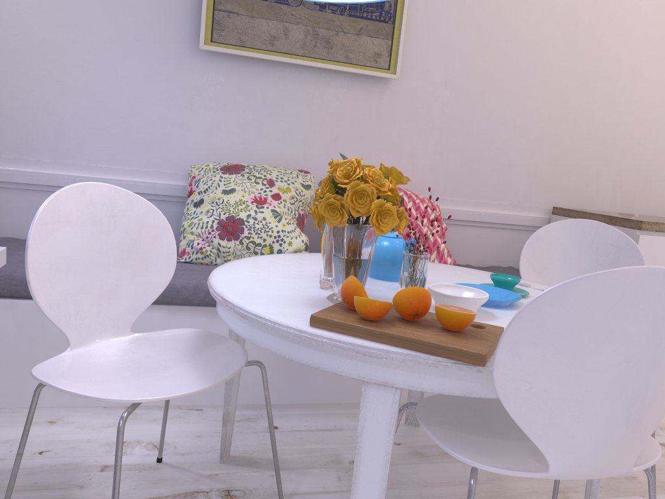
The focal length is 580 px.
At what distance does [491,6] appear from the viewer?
2.99 m

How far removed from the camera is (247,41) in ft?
8.68

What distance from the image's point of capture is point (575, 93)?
3212 millimetres

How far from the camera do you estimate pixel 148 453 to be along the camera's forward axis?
5.91 ft

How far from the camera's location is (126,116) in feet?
8.61

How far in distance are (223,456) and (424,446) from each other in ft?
2.34

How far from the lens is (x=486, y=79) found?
3.06m

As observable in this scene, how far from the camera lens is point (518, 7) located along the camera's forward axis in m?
3.04

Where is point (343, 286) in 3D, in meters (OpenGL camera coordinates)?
(0.02, -0.08, -1.20)

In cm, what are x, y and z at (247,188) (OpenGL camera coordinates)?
(-37, 26, -248)

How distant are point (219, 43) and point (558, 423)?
223 centimetres

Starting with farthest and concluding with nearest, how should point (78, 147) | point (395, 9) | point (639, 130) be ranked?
1. point (639, 130)
2. point (395, 9)
3. point (78, 147)

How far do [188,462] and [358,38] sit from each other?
2.03m

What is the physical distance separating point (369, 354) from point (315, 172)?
1936 millimetres

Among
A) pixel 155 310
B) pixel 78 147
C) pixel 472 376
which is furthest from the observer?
pixel 78 147

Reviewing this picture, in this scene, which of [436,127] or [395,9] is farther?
[436,127]

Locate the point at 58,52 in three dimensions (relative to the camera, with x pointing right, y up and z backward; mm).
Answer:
(-1192, 856, -2508)

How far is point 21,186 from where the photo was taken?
8.37 feet

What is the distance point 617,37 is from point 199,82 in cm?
232

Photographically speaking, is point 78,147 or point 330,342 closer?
point 330,342

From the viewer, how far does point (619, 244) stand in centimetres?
215

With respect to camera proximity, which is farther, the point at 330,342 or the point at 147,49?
the point at 147,49

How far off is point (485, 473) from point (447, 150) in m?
1.73
